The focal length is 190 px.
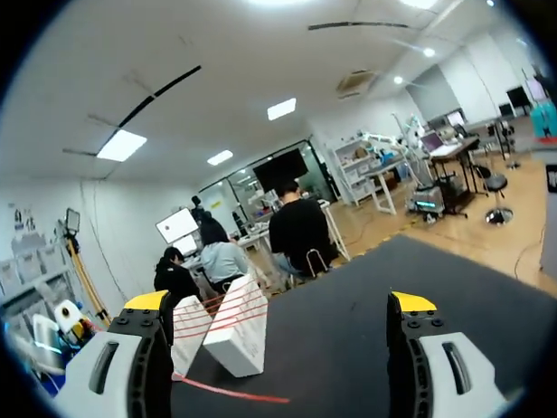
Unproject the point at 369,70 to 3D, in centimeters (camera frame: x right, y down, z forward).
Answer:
(178.8, -277.5, 272.2)

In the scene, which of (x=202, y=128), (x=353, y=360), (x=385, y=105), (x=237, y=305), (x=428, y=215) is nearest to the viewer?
(x=353, y=360)

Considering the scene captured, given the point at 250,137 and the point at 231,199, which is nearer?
the point at 250,137

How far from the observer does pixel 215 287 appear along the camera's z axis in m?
1.414

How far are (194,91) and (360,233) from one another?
307.8 cm

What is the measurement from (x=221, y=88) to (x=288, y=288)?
2.708 meters

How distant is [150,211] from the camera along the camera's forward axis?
3337mm

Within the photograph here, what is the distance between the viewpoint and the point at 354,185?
4.488 meters

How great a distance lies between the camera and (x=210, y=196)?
5.123 m

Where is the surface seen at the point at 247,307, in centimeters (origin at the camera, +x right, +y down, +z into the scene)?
(-7.1, 22.0, 38.5)

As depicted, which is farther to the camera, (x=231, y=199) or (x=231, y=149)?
(x=231, y=199)

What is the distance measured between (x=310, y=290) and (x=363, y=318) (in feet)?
0.691

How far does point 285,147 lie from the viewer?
5.088m

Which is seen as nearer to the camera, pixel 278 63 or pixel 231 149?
pixel 278 63

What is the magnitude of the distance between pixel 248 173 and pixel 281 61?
3120mm

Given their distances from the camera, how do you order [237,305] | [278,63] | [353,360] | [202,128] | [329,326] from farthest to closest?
[202,128], [278,63], [237,305], [329,326], [353,360]

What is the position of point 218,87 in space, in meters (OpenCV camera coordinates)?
(-0.789, -1.595, 2.041)

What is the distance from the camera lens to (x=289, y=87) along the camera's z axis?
2779 millimetres

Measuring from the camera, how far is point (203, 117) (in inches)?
102.76

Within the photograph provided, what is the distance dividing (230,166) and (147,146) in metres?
2.749

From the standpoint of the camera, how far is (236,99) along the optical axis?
253.3 centimetres

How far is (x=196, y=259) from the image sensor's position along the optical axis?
2244mm

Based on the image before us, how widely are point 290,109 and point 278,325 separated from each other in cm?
410.1
